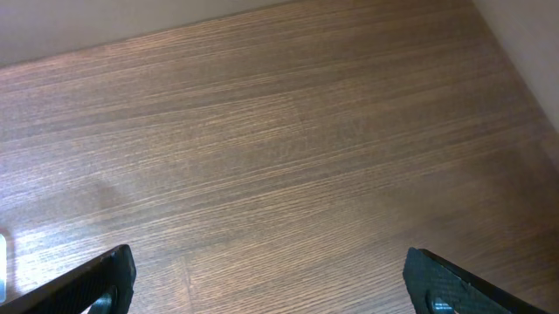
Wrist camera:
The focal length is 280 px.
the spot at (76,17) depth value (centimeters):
32.5
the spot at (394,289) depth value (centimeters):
30.0
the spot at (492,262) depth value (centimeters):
31.5
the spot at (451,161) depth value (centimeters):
35.1
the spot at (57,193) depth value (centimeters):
30.8
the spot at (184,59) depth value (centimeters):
37.1
